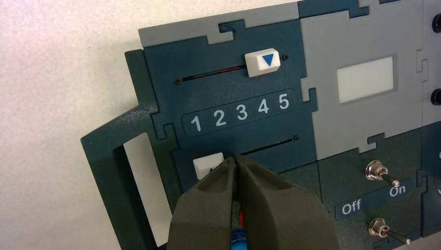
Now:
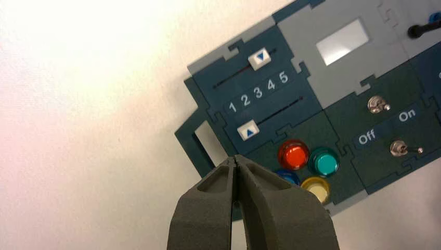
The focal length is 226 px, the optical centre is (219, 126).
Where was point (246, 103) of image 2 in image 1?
[219, 123]
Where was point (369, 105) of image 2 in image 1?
[367, 170]
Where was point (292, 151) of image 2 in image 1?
hidden
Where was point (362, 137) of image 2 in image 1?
[347, 206]
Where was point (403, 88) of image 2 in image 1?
[404, 159]
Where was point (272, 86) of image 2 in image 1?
[265, 109]
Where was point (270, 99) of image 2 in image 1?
[255, 127]
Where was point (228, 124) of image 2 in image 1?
[180, 148]
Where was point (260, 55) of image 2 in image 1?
[267, 58]
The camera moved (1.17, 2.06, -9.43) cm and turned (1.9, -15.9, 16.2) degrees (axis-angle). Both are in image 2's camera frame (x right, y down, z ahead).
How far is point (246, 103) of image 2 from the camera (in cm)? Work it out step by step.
In image 1: (219, 123)
Lens distortion: small
Without the rotation = (219, 123) rotated by (-1.9, 15.9, -16.2) degrees = (283, 121)
Shift in x = 283 - 246 = 37 px
Pixels from centre = 283 - 219 = 64 px
Depth = (focal length * move right - pixels from centre * move ahead) / shift = (226 * 1.17 - 64 * (-9.43)) / 37 = (264.42 - (-603.52)) / 37 = 867.94 / 37 = 23.5 cm
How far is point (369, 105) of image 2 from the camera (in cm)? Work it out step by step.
In image 1: (367, 170)
Lens distortion: small
Without the rotation = (367, 170) rotated by (-1.9, 15.9, -16.2) degrees = (491, 125)
Shift in x = 491 - 369 = 122 px
Pixels from centre = 491 - 219 = 272 px
Depth = (focal length * move right - pixels from centre * move ahead) / shift = (226 * 1.17 - 272 * (-9.43)) / 122 = (264.42 - (-2564.96)) / 122 = 2829.38 / 122 = 23.2 cm
